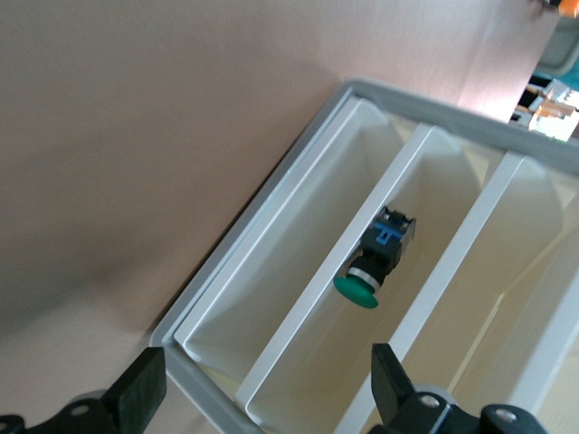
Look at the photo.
Between pixel (196, 401) and pixel (130, 62), the more distant from the lens is pixel (196, 401).
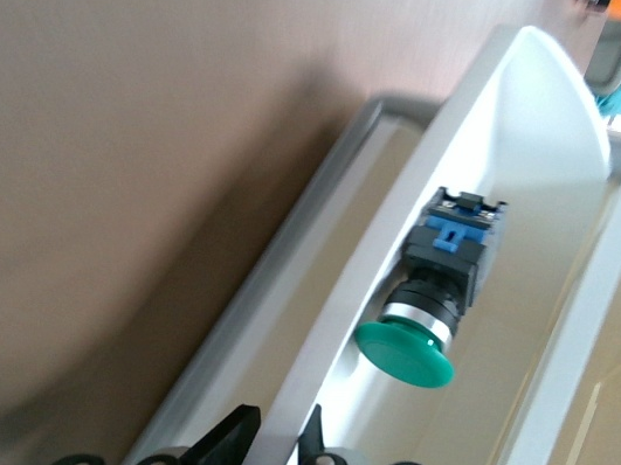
Between pixel (199, 379) and pixel (64, 393), the more distant from the lens is pixel (199, 379).
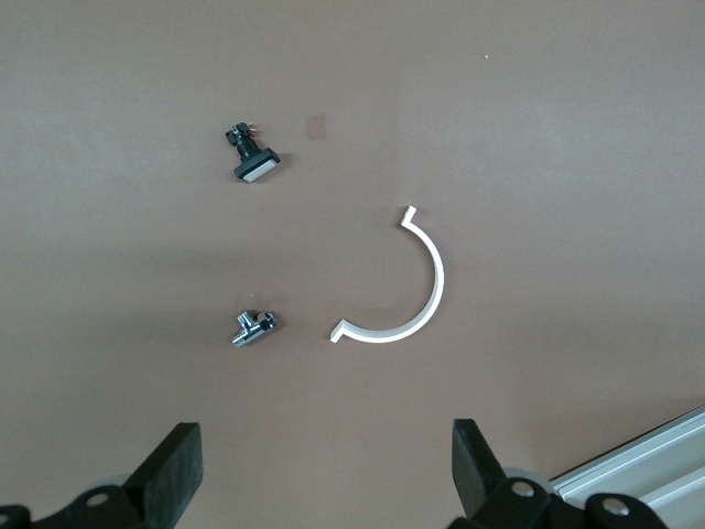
Between pixel (215, 478) and pixel (499, 153), the more distant from the lens is pixel (215, 478).
